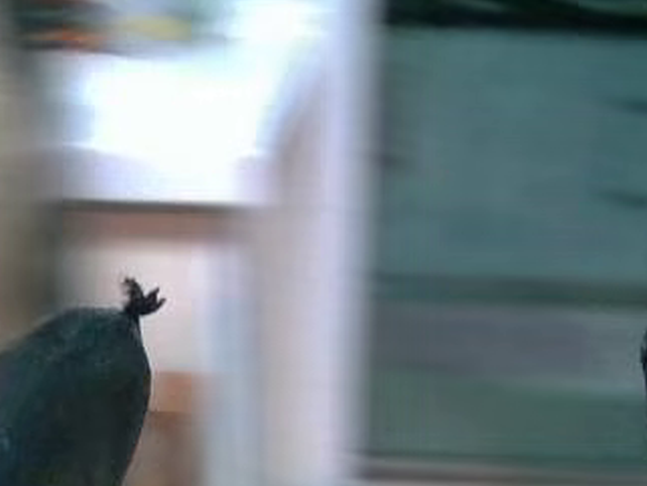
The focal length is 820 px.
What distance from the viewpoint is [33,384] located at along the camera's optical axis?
0.07 meters

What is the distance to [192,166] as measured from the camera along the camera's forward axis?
50.4cm

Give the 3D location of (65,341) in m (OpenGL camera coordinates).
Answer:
(-0.026, -0.010, -0.083)

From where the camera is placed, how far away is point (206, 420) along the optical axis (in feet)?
1.87

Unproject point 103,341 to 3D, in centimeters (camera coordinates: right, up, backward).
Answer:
(-2.3, -1.1, -8.6)

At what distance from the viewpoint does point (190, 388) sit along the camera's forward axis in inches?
22.41

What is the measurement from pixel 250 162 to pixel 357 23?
50.1cm

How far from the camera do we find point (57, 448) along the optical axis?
7.1 cm

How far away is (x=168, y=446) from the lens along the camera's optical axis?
0.56 m

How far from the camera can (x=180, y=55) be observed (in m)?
0.88

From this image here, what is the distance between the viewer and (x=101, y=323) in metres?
0.09

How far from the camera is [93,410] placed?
80 millimetres

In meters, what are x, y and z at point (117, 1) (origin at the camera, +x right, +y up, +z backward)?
(-0.218, 0.257, -0.874)
